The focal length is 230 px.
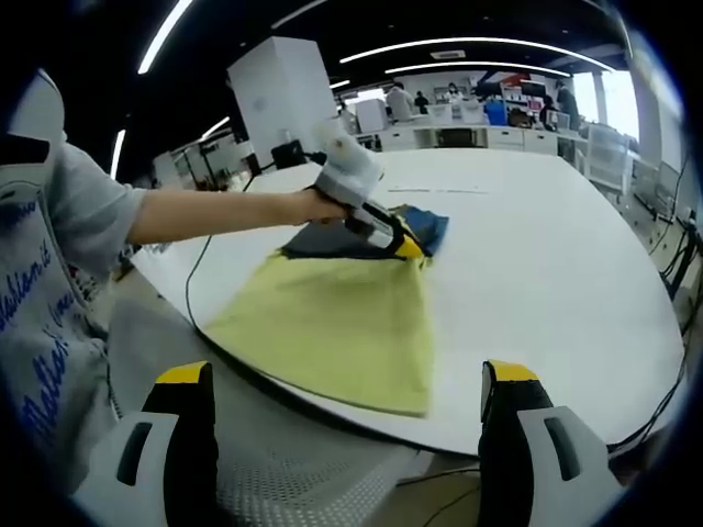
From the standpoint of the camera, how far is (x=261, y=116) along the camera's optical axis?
8.863ft

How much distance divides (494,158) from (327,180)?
0.84 m

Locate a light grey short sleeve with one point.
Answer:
[93, 203]

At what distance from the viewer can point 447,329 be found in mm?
248

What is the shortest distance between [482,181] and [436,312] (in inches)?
19.98

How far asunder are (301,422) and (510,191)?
2.198 feet

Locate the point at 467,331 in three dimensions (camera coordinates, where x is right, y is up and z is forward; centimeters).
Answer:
(14.0, -7.8, 23.8)

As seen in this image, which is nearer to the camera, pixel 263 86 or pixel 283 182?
pixel 283 182

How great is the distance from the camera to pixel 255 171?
3.56 metres

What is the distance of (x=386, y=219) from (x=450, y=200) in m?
0.28

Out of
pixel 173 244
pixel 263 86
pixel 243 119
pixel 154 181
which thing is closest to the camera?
pixel 173 244

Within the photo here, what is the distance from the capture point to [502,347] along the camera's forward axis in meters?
0.20

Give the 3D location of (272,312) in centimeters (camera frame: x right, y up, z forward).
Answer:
(-11.7, -7.7, 34.9)

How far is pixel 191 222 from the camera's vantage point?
247 mm

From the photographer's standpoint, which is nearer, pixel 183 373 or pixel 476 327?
pixel 183 373

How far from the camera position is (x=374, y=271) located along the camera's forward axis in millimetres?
368

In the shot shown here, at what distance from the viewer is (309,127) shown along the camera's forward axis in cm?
272.9

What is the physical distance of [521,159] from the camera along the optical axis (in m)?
0.68

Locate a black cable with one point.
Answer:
(187, 288)
